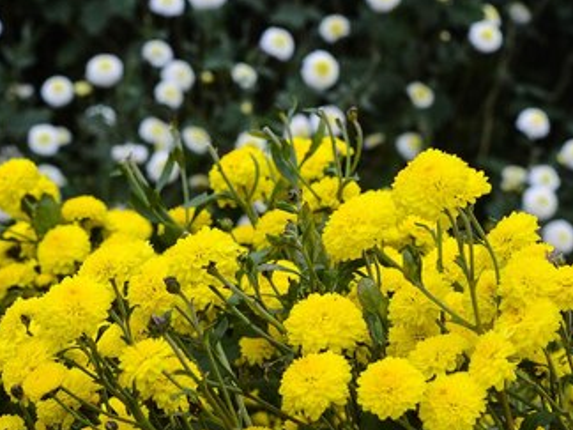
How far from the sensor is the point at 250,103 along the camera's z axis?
11.7 ft

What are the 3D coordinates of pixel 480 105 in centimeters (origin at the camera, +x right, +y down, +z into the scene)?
(52, -30, 401)

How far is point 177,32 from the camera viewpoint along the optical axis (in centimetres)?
395

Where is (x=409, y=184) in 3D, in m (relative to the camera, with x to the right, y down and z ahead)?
(0.11, -0.03, 1.32)

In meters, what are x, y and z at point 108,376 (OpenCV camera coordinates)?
(-0.17, 0.16, 1.45)

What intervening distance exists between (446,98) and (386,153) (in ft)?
0.72

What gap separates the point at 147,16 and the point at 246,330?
2.26m

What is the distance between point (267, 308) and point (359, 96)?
2010 millimetres

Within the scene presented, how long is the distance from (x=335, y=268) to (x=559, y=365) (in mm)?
283

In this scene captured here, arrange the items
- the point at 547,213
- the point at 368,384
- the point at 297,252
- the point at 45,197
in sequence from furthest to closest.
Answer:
1. the point at 547,213
2. the point at 45,197
3. the point at 297,252
4. the point at 368,384

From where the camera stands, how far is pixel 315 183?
1.81m

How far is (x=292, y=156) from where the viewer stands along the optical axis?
1671 millimetres

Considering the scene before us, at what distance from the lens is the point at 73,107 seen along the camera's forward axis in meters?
4.19

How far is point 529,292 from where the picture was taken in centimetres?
135

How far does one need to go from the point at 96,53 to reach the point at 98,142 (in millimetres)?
626

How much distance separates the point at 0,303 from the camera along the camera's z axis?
189 centimetres

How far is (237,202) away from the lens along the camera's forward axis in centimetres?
181

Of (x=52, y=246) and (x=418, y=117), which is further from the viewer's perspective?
(x=418, y=117)

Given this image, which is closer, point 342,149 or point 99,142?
point 342,149

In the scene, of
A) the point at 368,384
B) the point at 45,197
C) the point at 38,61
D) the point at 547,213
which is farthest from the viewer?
the point at 38,61

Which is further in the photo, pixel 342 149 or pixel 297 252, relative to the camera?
pixel 342 149

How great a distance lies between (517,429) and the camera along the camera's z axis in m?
1.48

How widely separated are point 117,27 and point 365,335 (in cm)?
291
